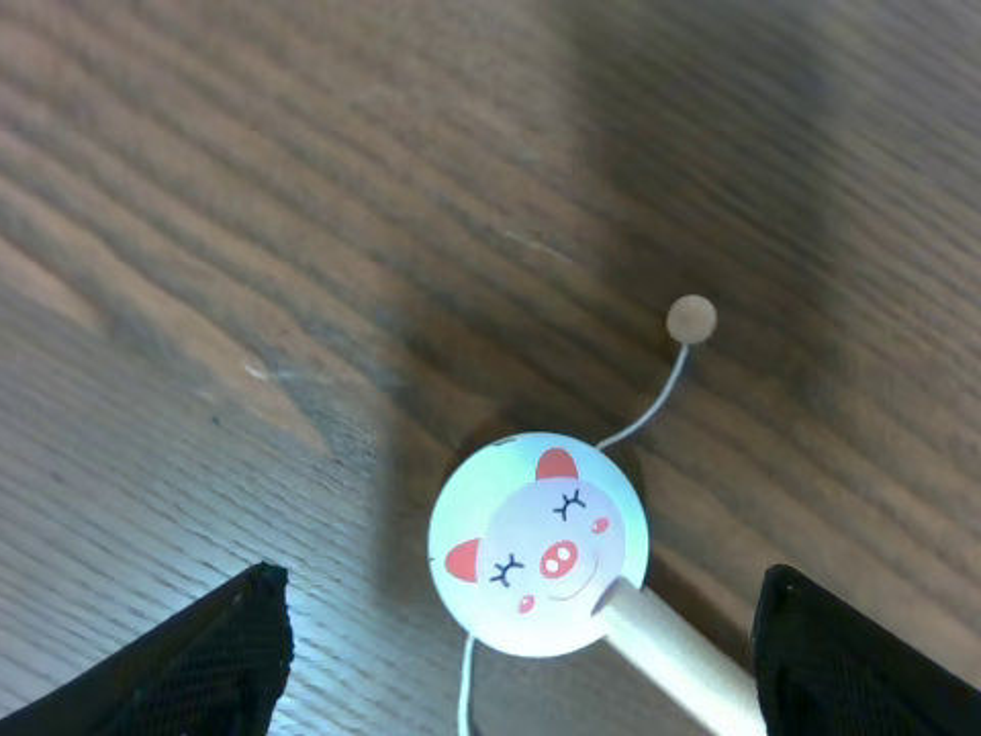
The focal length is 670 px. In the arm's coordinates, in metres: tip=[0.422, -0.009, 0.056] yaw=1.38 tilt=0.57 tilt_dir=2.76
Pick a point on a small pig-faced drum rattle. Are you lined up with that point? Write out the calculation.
Small pig-faced drum rattle: pixel (538, 542)
Spot straight below the gripper: (479, 544)
Gap right in the image ≈ 0.013 m
Gap up in the image ≈ 0.001 m
Image right, in the arm's axes = (cos(yaw), sin(yaw)) = (cos(1.38), sin(1.38)) = (0.190, 0.982)
Image up, in the arm's axes = (-sin(yaw), cos(yaw)) = (-0.982, 0.190)
Move = gap right × image right + gap up × image up = 0.013 × (0.190, 0.982) + 0.001 × (-0.982, 0.190) = (0.001, 0.013) m
New position = tip + move = (0.422, -0.009) + (0.001, 0.013) = (0.423, 0.004) m
Distance to move = √(0.001² + 0.013²) = 0.013 m
Lined up (within 0.02 m)? 0.013 < 0.02, so yes
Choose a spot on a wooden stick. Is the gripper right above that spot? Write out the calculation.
Wooden stick: pixel (683, 659)
Spot straight below the gripper: (479, 544)
Gap right in the image ≈ 0.047 m
Gap up in the image ≈ -0.027 m
Image right, in the arm's axes = (cos(yaw), sin(yaw)) = (cos(1.38), sin(1.38)) = (0.190, 0.982)
Image up, in the arm's axes = (-sin(yaw), cos(yaw)) = (-0.982, 0.190)
Move = gap right × image right + gap up × image up = 0.047 × (0.190, 0.982) + (-0.027) × (-0.982, 0.190) = (0.035, 0.041) m
New position = tip + move = (0.422, -0.009) + (0.035, 0.041) = (0.457, 0.032) m
Distance to move = √(0.035² + 0.041²) = 0.054 m
Lined up (within 0.02 m)? 0.054 ≥ 0.02, so no
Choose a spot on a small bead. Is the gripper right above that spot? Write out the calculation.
Small bead: pixel (691, 317)
Spot straight below the gripper: (479, 544)
Gap right in the image ≈ 0.053 m
Gap up in the image ≈ 0.054 m
Image right, in the arm's axes = (cos(yaw), sin(yaw)) = (cos(1.38), sin(1.38)) = (0.190, 0.982)
Image up, in the arm's axes = (-sin(yaw), cos(yaw)) = (-0.982, 0.190)
Move = gap right × image right + gap up × image up = 0.053 × (0.190, 0.982) + 0.054 × (-0.982, 0.190) = (-0.043, 0.062) m
New position = tip + move = (0.422, -0.009) + (-0.043, 0.062) = (0.379, 0.053) m
Distance to move = √((-0.043)² + 0.062²) = 0.075 m
Lined up (within 0.02 m)? 0.075 ≥ 0.02, so no
